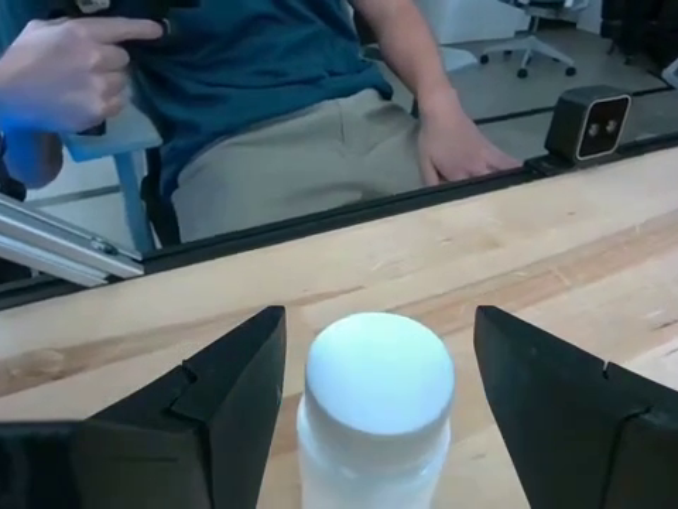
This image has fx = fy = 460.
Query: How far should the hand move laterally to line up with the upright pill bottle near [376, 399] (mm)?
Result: Roughly 4 mm to the left.
